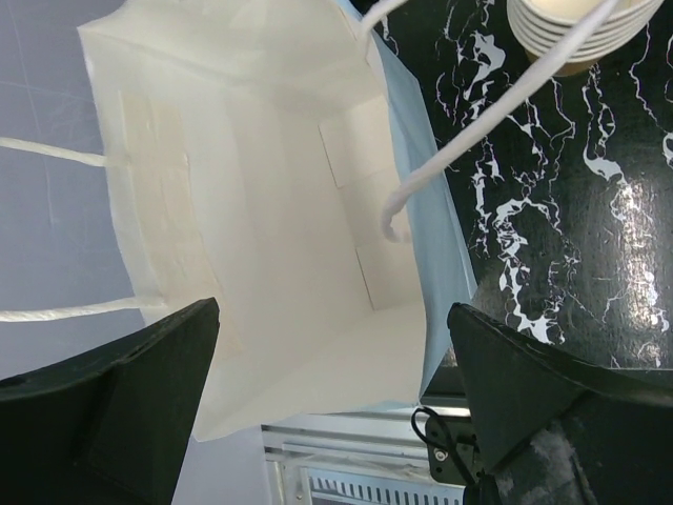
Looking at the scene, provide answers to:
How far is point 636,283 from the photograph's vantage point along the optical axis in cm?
34.2

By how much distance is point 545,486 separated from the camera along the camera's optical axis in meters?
0.08

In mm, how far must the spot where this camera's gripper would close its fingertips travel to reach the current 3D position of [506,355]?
66

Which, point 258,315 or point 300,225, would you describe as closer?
point 258,315

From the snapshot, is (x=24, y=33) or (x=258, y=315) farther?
(x=24, y=33)

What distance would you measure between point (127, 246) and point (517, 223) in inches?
12.57

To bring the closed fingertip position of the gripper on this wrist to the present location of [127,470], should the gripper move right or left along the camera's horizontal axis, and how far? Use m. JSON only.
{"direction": "left", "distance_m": 0.043}

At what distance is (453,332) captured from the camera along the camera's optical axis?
14.5 cm

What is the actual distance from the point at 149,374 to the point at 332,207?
33.0 cm

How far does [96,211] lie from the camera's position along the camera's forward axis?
0.34 metres

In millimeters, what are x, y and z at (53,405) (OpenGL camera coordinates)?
(-44, -23, -63)

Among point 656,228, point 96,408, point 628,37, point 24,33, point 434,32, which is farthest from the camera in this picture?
point 434,32

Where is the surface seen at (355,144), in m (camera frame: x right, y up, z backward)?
(0.019, 0.115, -0.422)

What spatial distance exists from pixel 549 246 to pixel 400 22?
10.00 inches

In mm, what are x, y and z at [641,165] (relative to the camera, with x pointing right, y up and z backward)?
(248, 74, -330)

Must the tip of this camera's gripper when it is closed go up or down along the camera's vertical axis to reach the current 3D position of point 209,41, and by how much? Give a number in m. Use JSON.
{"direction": "up", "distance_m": 0.139}

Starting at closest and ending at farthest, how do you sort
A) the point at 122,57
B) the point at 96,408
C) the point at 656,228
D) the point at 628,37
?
the point at 96,408 < the point at 122,57 < the point at 628,37 < the point at 656,228

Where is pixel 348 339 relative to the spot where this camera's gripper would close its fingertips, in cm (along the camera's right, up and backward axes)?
(1.1, -5.2, -20.2)

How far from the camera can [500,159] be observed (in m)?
0.37

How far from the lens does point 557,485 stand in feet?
0.26

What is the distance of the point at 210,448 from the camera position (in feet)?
1.45

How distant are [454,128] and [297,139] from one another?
0.487 feet

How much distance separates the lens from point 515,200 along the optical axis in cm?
37.2

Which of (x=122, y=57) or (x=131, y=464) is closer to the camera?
(x=131, y=464)

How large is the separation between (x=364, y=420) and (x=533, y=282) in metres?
0.24

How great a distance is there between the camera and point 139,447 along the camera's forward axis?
0.299 ft

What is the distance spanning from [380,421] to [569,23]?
396 millimetres
